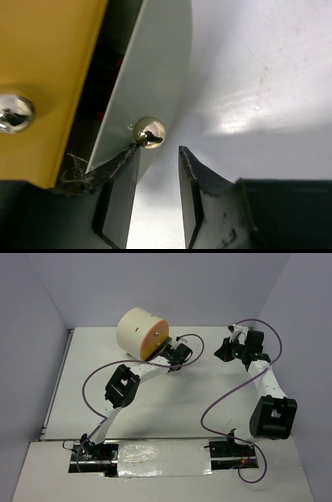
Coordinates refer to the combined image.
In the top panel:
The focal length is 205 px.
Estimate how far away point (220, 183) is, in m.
0.077
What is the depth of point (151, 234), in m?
0.223
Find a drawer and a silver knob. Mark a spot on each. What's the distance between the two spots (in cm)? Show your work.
Drawer: at (150, 72), depth ≈ 11.8 cm
Silver knob: at (149, 132), depth ≈ 13.1 cm
Offset in the image plane ≈ 3.5 cm
Depth offset = 13.1 − 11.8 = 1.3 cm
Distance = √(offset in the image plane² + depth offset²) = √(3.5² + 1.3²) = 3.7 cm
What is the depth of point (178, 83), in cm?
13.7
